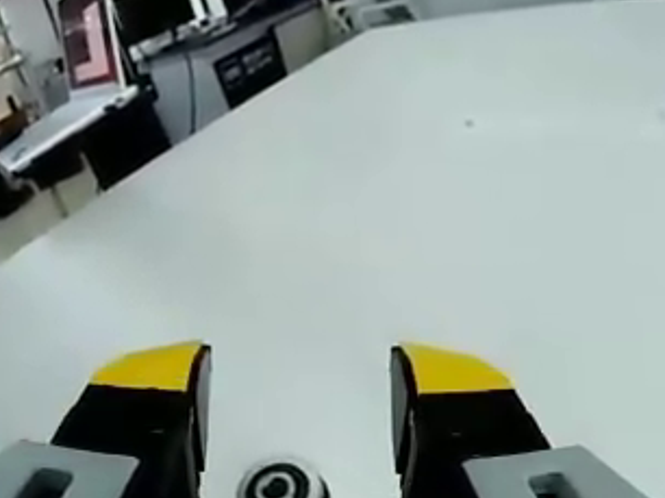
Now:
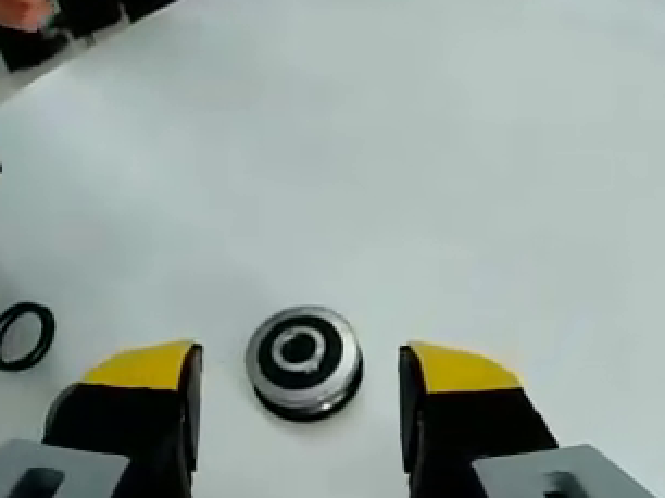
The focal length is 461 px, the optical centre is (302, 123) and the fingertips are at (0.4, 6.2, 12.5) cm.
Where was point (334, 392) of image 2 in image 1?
out of view
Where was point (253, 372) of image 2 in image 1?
out of view
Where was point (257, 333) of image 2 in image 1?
[243, 480]
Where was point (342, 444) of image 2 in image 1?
out of view
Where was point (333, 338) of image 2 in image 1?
[303, 480]
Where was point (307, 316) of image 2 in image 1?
[282, 463]
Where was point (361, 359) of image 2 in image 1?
[327, 490]
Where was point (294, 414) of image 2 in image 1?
out of view
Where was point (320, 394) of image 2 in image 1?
out of view
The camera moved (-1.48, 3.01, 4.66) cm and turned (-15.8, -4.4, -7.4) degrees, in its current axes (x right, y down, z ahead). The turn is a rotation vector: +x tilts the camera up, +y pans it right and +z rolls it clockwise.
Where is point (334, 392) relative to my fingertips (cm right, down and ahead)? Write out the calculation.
Same point in image 1: out of view, so can't triangulate
Depth ≈ 13.6 cm
Right of the camera ≈ 1.1 cm
Down from the camera ≈ 9.0 cm
From the fingertips = (right, down, depth) - fingertips = (1.1, 9.0, 13.6) - (0.4, 6.2, 12.5) = (0.7, 2.8, 1.1) cm
Between the fingers? no
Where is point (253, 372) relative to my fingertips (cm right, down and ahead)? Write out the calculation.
Same point in image 1: out of view, so can't triangulate
Depth ≈ 14.7 cm
Right of the camera ≈ -1.8 cm
Down from the camera ≈ 8.9 cm
From the fingertips = (right, down, depth) - fingertips = (-1.8, 8.9, 14.7) - (0.4, 6.2, 12.5) = (-2.2, 2.7, 2.2) cm
Between the fingers? no
